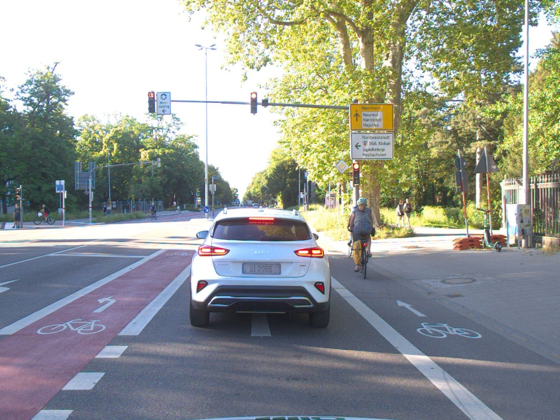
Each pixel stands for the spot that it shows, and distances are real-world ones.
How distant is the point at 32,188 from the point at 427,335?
199ft

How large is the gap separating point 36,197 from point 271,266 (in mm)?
59977

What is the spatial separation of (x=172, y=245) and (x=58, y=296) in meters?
11.8

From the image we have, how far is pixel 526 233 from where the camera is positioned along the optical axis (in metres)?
16.9

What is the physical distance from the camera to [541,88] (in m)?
18.0

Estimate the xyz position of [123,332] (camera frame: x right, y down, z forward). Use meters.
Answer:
(-1.91, 1.43, 6.87)

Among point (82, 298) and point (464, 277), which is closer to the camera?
point (82, 298)

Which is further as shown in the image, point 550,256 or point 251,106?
point 251,106

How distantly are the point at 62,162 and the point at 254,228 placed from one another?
6359 cm

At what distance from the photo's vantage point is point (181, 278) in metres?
12.1

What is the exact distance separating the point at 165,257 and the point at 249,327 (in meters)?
10.2

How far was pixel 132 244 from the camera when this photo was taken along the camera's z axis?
2146 centimetres

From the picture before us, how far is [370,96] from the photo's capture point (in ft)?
83.0

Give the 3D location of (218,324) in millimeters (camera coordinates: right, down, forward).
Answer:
(-770, 1385, 7133)

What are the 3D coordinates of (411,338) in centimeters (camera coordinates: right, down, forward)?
(160, 150, 695)

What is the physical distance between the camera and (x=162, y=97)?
75.8 feet

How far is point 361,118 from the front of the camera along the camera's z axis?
2293 cm

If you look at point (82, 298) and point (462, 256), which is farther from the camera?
point (462, 256)

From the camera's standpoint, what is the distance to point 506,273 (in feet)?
39.2

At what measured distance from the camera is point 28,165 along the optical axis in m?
62.4

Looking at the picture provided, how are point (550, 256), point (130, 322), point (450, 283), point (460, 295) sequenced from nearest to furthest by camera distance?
point (130, 322) → point (460, 295) → point (450, 283) → point (550, 256)

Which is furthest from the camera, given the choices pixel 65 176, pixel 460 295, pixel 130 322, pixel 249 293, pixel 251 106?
pixel 65 176

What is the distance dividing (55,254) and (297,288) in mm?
12495
